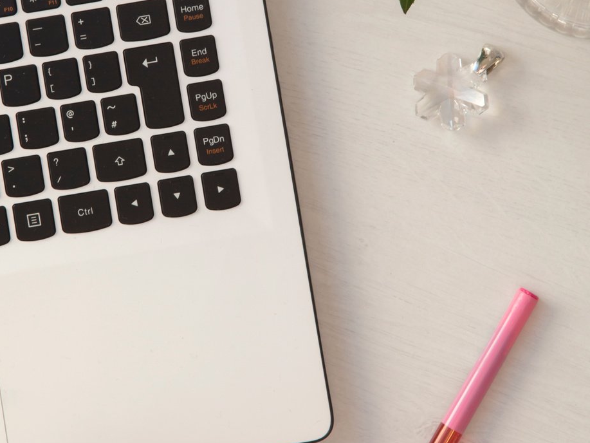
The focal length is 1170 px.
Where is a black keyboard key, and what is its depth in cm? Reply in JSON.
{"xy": [156, 84], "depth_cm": 49.2}
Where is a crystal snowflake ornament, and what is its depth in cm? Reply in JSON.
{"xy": [455, 87], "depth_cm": 52.0}
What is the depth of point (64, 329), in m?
0.495
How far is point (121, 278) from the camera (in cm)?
49.3
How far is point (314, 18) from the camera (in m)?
0.536
